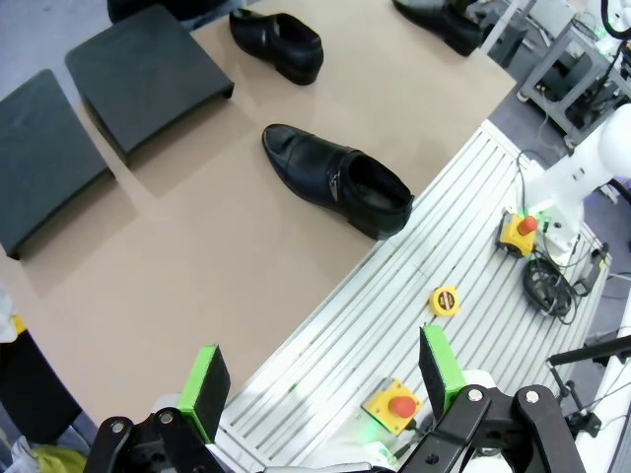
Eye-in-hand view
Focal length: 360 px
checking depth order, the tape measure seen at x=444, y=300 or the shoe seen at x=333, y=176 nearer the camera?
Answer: the shoe
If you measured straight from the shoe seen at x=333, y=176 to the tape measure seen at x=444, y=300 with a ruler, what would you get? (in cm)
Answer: 36.5cm
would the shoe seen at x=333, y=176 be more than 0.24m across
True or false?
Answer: false
